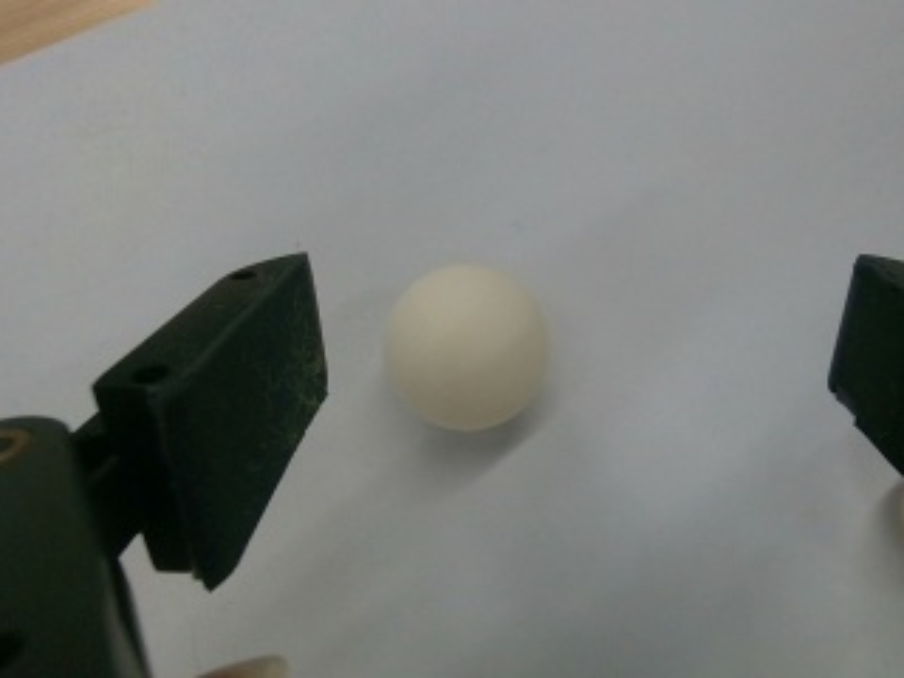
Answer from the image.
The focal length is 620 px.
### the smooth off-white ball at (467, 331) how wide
It measures about 1.5 inches.

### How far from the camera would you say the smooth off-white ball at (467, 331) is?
Estimated at 5.7 inches.

